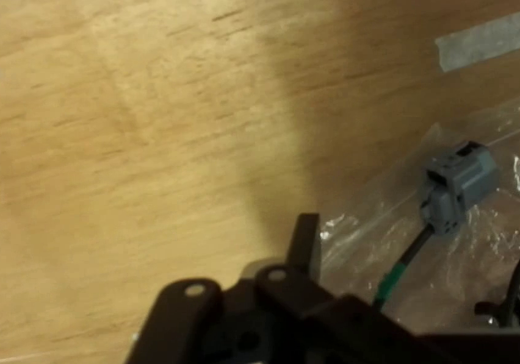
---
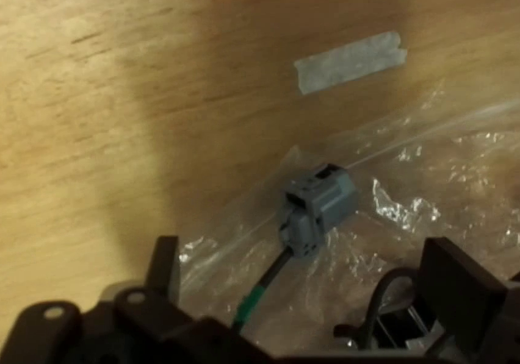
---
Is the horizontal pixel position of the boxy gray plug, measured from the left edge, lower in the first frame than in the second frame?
No.

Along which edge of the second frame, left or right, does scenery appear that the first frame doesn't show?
Right.

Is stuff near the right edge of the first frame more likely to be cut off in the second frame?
No.

